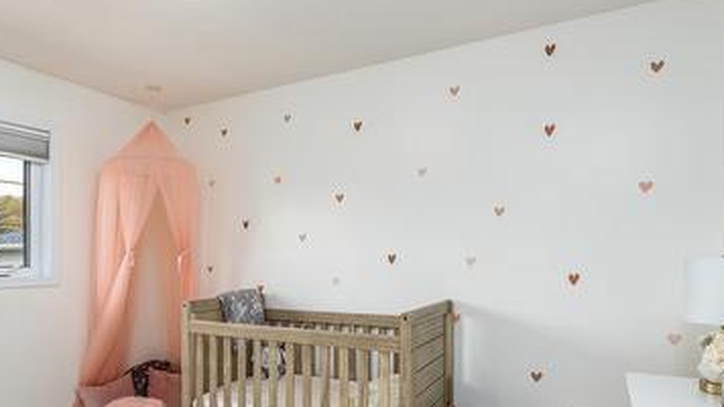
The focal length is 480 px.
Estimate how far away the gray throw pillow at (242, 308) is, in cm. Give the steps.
Endpoints: (219, 306), (265, 306)
Actual size ≈ 30.2 cm
Size in the image = 265 - 219 = 46 px
Depth = focal length · actual size / size in the image = 480 · 30.2 / 46 = 315.1 cm
